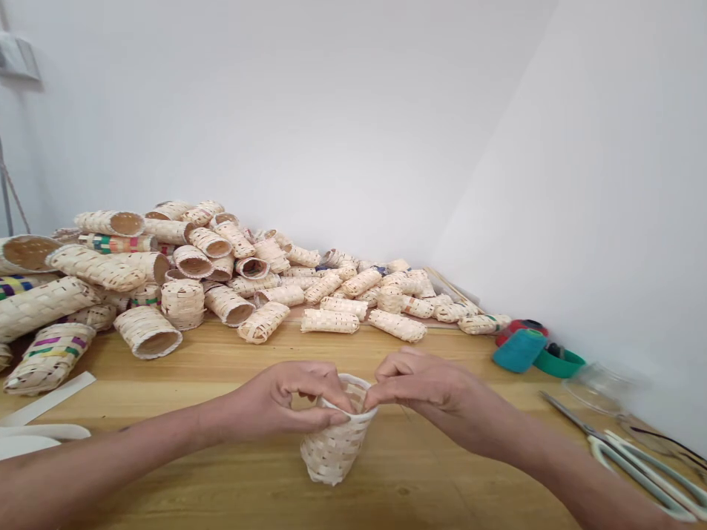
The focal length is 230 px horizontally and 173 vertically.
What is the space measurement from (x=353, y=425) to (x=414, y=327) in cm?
31.2

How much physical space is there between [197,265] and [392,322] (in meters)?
0.449

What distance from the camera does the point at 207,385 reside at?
288mm

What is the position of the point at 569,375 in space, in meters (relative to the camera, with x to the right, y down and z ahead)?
(0.402, 0.277, 0.505)

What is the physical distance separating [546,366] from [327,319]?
444 mm

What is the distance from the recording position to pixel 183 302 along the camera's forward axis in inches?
13.84

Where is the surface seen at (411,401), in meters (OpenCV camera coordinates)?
(0.047, 0.155, 0.208)

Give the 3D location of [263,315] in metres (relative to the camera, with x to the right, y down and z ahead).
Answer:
(-0.166, 0.123, 0.408)

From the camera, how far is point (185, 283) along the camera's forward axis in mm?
364

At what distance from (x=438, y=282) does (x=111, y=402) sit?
31.08 inches

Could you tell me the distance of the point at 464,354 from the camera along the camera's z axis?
53.2cm

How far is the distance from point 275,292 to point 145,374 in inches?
10.66

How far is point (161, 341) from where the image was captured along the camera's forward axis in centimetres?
34.0

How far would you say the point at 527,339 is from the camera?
465 mm

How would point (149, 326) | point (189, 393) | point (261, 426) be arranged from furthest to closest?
1. point (149, 326)
2. point (189, 393)
3. point (261, 426)

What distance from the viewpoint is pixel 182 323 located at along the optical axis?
1.218ft

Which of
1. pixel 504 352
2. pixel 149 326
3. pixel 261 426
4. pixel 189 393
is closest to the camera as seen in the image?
pixel 261 426

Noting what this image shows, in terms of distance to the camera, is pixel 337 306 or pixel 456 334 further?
pixel 456 334

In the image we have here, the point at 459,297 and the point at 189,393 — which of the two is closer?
the point at 189,393

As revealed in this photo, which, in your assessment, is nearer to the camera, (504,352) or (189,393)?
(189,393)

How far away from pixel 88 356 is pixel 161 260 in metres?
0.228

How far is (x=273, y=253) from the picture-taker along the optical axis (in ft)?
1.828

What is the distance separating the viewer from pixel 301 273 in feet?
2.171
